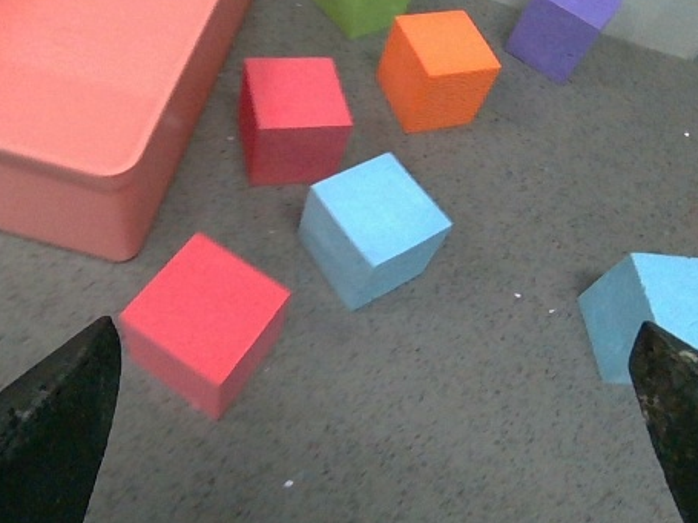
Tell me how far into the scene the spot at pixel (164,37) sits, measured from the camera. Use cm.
45.6
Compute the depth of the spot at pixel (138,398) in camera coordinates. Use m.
0.322
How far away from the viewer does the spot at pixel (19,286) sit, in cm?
33.5
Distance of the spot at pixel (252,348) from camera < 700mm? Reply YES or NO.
YES.
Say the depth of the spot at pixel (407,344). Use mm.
377
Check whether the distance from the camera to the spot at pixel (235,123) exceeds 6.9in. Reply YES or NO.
YES.
